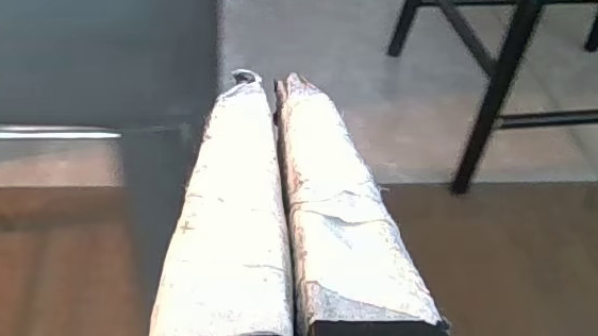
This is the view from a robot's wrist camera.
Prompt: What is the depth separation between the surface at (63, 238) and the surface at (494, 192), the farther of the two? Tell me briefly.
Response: The surface at (494, 192) sits deeper in the scene than the surface at (63, 238), by 15.7cm.

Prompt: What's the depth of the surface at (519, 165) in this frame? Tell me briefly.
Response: The surface at (519, 165) appears at a camera distance of 114.7cm.

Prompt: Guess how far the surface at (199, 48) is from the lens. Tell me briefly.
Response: The estimated depth of the surface at (199, 48) from the camera is 32.1cm.

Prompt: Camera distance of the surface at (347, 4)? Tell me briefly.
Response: The estimated depth of the surface at (347, 4) from the camera is 147.8cm.

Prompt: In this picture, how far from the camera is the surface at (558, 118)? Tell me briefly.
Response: In this image, the depth of the surface at (558, 118) is roughly 104.0cm.

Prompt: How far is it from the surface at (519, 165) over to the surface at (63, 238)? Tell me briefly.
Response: The segment joining the surface at (519, 165) and the surface at (63, 238) has a length of 71.2cm.

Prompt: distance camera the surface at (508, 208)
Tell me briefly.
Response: The range from the camera to the surface at (508, 208) is 107.1cm.

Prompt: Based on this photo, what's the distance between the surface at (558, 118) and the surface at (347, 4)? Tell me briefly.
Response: The distance separating the surface at (558, 118) and the surface at (347, 4) is roughly 58.2cm.

